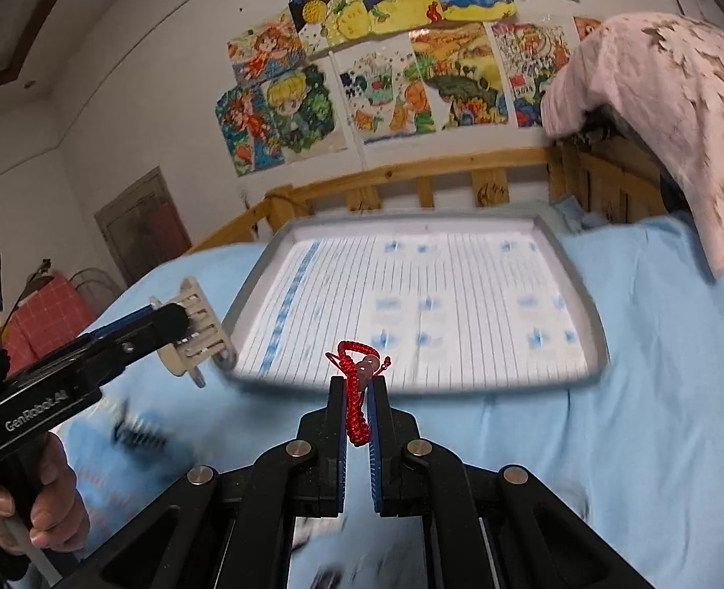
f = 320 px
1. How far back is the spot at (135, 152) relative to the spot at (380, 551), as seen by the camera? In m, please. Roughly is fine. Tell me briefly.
It's 1.10 metres deeper.
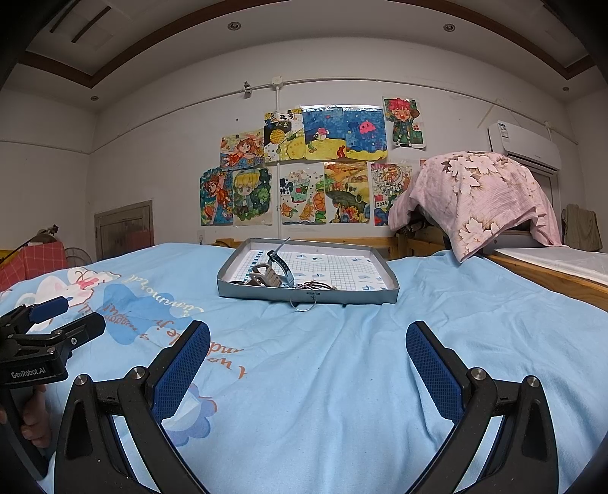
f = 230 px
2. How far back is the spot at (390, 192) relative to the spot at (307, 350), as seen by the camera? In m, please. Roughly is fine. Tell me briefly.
It's 1.01 metres deeper.
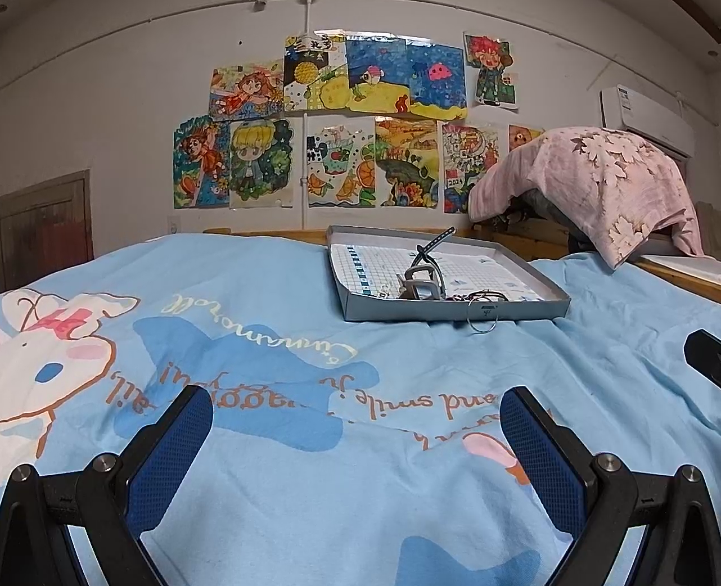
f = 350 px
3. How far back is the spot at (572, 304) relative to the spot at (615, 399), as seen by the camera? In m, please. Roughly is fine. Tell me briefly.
It's 0.25 metres deeper.
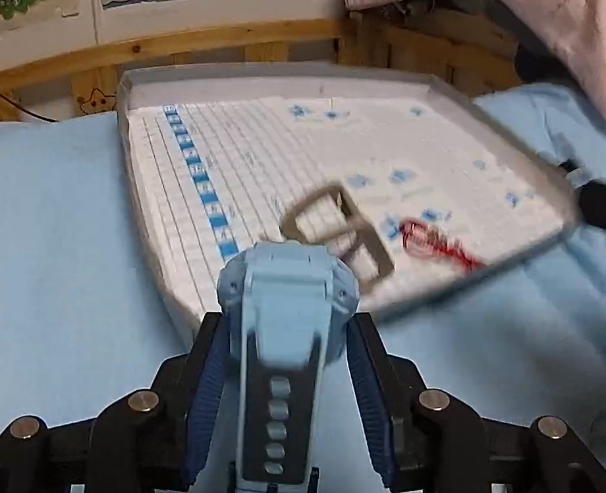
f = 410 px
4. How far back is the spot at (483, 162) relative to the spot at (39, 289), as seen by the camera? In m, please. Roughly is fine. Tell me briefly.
It's 0.20 metres deeper.
